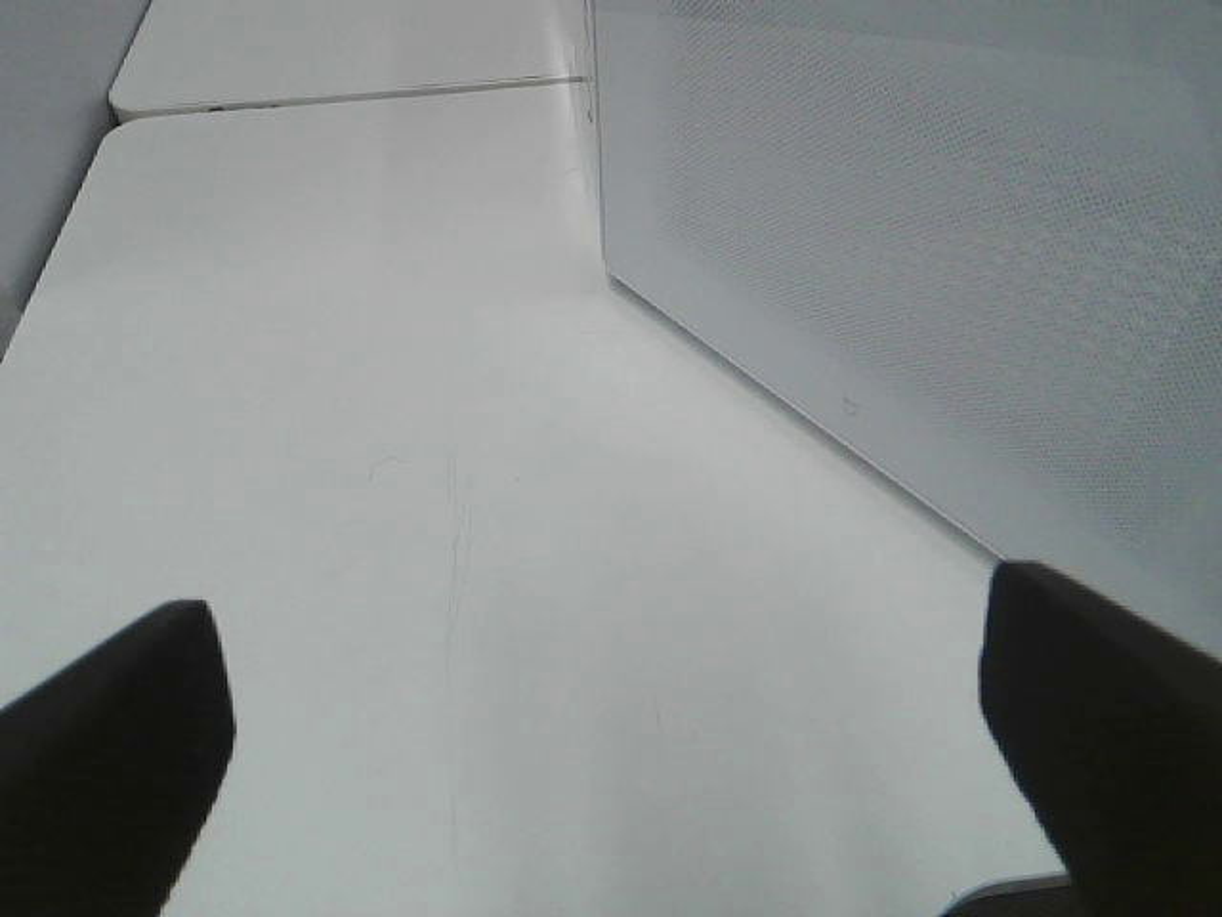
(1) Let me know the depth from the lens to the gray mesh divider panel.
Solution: 32.2 centimetres
